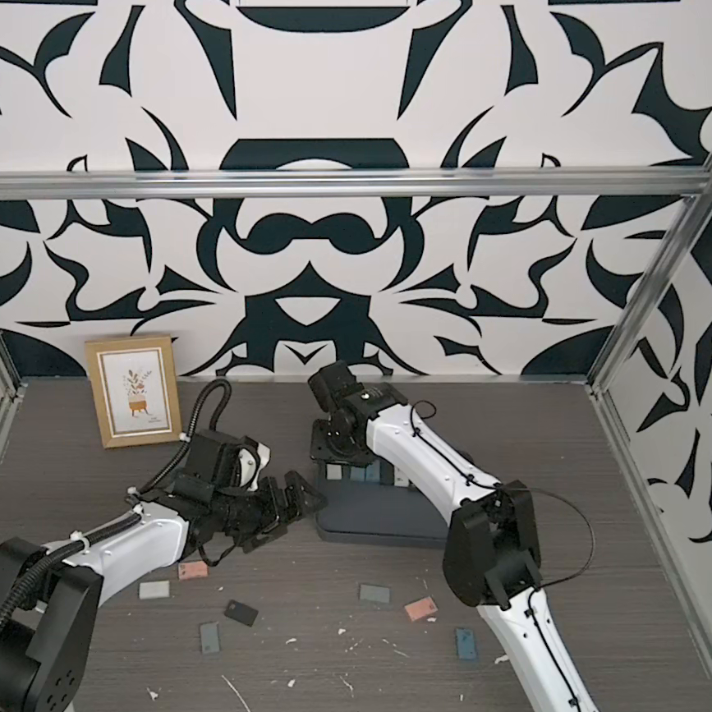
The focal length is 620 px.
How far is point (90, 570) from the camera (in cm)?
51.4
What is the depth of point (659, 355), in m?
1.099
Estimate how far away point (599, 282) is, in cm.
110.4
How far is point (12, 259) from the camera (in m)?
1.056
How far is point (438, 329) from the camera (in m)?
1.188
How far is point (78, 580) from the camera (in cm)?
49.0
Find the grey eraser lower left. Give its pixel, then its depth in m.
(209, 632), 0.901 m
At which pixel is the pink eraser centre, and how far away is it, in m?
(424, 607), 0.928 m
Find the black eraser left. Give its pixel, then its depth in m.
(241, 613), 0.930 m
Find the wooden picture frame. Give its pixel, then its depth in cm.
(137, 392), 108.1 cm
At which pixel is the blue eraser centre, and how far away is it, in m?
(465, 637), 0.895 m
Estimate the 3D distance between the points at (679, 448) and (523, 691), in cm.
54.4
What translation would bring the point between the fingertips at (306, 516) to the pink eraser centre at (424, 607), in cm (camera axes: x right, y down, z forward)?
17.8, 13.9, 2.9
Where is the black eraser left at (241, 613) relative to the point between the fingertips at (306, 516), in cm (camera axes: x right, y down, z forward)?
-9.7, 14.8, 3.1
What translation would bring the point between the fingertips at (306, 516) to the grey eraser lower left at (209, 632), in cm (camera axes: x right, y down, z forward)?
-14.1, 16.9, 0.1
